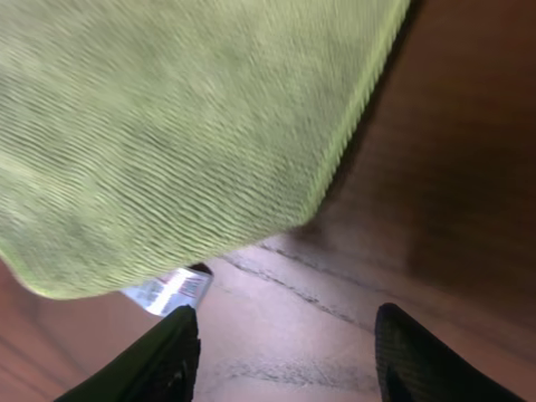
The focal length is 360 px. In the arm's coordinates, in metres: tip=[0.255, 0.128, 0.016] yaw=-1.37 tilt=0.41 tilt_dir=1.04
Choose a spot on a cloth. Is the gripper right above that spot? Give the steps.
Cloth: pixel (143, 121)
Going straight down, the gripper lands at: (309, 288)
Offset right in the picture ≈ -0.061 m
Offset up in the picture ≈ 0.056 m
Picture right, in the arm's axes = (cos(yaw), sin(yaw)) = (cos(-1.37), sin(-1.37)) = (0.199, -0.980)
Picture up, in the arm's axes = (-sin(yaw), cos(yaw)) = (0.980, 0.199)
Move = offset right · picture right + offset up · picture up = -0.061 · (0.199, -0.980) + 0.056 · (0.980, 0.199) = (0.043, 0.071) m
Goal = tip + move = (0.255, 0.128) + (0.043, 0.071) = (0.298, 0.199) m
Length of the move = √(0.043² + 0.071²) = 0.083 m
Lined up (within 0.02 m)? 0.083 ≥ 0.02, so no
